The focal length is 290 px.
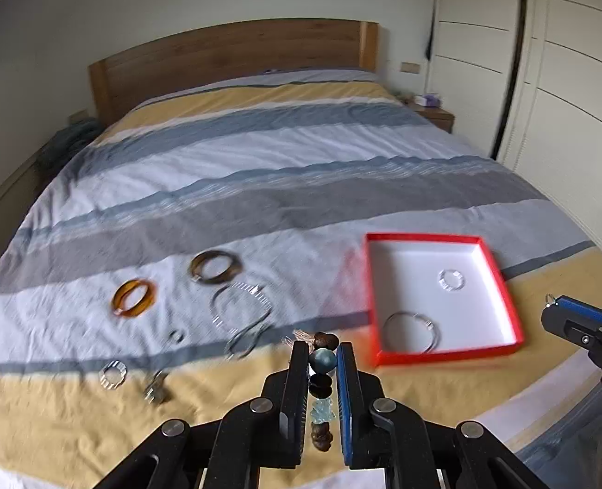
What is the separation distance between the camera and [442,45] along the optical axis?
1512mm

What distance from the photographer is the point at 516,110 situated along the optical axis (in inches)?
44.79

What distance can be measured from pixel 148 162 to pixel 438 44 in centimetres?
205.6

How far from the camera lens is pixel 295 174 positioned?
0.661 metres

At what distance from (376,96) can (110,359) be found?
5.040ft

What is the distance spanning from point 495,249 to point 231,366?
0.485 metres

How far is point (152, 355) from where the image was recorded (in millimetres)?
320

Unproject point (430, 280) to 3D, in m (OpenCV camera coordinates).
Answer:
(0.197, 0.052, 0.402)

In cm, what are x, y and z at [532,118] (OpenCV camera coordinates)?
(120.6, -73.4, 104.5)

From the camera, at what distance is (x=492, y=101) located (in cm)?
128.7

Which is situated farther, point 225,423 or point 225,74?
point 225,74

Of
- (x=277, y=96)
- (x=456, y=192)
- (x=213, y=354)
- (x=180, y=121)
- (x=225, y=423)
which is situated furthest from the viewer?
(x=277, y=96)

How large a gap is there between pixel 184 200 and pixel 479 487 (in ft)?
2.161

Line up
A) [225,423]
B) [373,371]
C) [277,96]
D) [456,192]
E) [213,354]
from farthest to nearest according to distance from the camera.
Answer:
1. [277,96]
2. [456,192]
3. [213,354]
4. [373,371]
5. [225,423]

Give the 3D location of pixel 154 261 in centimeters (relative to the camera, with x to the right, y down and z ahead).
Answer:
(-25.9, 2.4, 45.6)

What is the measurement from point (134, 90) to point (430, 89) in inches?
81.89

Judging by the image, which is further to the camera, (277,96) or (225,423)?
(277,96)

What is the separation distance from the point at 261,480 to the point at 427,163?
2.579 ft

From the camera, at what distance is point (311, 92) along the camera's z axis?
132.0 cm

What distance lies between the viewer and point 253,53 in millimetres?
1456

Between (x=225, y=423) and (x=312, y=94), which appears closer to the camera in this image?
(x=225, y=423)

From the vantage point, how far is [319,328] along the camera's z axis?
34.4cm

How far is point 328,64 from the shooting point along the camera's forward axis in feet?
5.216
